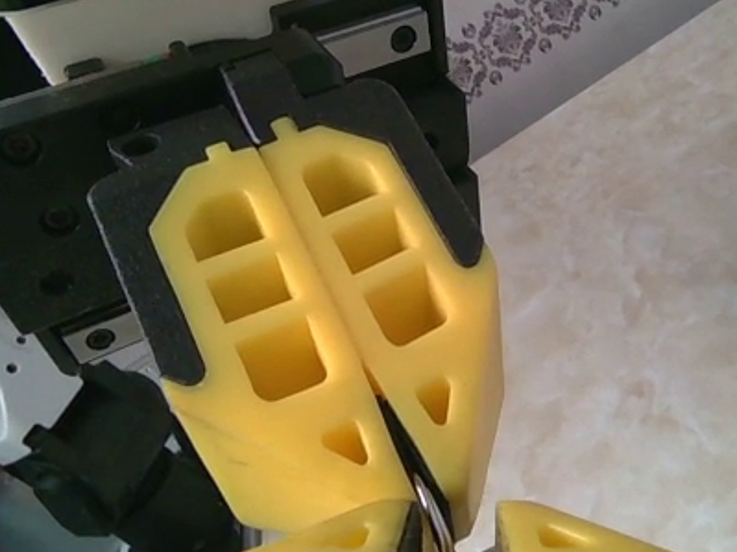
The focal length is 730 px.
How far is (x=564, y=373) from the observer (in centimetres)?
44.0

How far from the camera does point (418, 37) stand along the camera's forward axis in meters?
0.153

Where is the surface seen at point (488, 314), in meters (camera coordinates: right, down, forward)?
(0.018, 0.006, 0.106)

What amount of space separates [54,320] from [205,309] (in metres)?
0.059

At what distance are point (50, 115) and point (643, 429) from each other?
1.113 feet

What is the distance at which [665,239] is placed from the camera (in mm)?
473

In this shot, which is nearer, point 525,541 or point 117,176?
point 525,541

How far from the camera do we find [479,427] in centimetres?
10.2

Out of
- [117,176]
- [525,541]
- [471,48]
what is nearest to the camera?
[525,541]

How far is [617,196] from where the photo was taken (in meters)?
0.536

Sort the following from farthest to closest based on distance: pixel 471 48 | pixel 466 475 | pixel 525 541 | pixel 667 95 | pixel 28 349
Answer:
pixel 471 48
pixel 667 95
pixel 28 349
pixel 466 475
pixel 525 541

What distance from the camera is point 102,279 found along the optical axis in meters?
0.149

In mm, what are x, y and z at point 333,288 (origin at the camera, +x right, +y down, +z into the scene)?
(-5, 2, 107)

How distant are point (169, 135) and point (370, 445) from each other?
6.3cm

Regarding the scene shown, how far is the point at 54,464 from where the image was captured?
1.443ft

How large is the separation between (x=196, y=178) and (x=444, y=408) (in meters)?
0.052

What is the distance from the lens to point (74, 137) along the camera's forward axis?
0.420ft

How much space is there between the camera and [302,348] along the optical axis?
4.20 inches

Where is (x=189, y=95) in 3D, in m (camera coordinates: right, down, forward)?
(-0.031, -0.032, 0.131)

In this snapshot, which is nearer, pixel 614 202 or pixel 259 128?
pixel 259 128

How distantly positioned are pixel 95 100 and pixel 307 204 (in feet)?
0.138

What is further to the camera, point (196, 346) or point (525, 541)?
point (196, 346)

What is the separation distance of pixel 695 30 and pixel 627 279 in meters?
0.328
